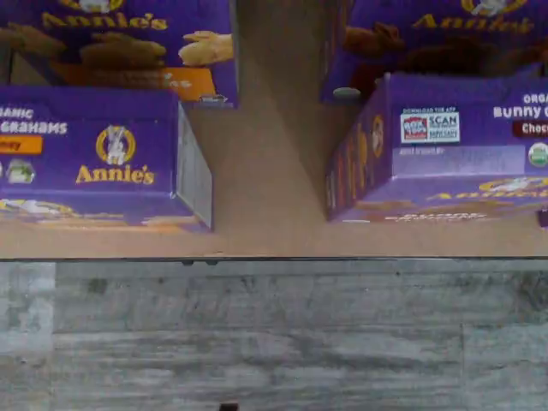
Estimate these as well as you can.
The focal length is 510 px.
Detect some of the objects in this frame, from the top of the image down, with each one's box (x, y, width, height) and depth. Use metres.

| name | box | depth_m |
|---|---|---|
| purple snack box | [0, 0, 239, 108] | 0.315 |
| purple snack box | [321, 0, 227, 103] | 0.316 |
| purple snack box | [326, 74, 222, 148] | 0.221 |
| purple snack box | [0, 86, 212, 146] | 0.213 |

